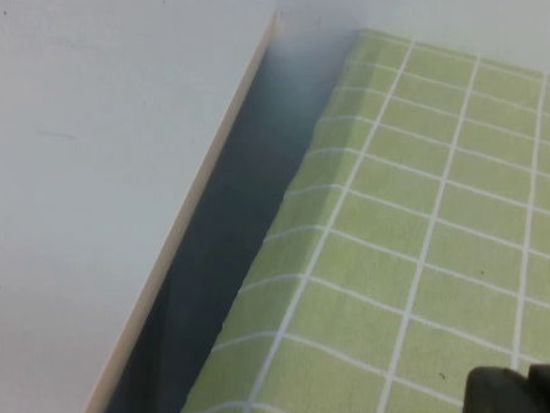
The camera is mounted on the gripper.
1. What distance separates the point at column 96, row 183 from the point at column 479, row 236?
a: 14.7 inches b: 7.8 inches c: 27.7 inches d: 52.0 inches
b
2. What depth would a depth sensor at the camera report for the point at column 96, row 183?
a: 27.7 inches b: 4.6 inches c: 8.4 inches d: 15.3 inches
d
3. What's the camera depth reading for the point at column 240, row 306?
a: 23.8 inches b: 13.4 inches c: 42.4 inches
b
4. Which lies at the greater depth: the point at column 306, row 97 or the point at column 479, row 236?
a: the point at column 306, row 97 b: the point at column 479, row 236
a
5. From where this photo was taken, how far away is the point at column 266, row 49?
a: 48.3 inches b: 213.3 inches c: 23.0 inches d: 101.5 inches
c
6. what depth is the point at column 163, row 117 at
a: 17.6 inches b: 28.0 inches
a
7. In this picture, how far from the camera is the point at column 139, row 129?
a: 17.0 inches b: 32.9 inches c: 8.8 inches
a
